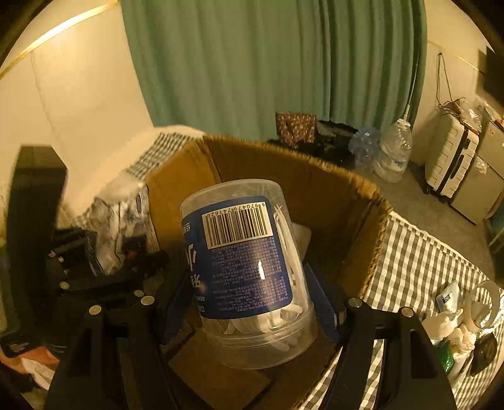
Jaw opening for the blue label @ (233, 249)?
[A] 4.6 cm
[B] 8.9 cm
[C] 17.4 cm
A

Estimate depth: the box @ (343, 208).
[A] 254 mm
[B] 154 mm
B

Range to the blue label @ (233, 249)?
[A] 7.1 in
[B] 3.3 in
B

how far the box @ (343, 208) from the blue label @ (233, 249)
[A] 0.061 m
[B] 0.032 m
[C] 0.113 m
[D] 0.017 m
C

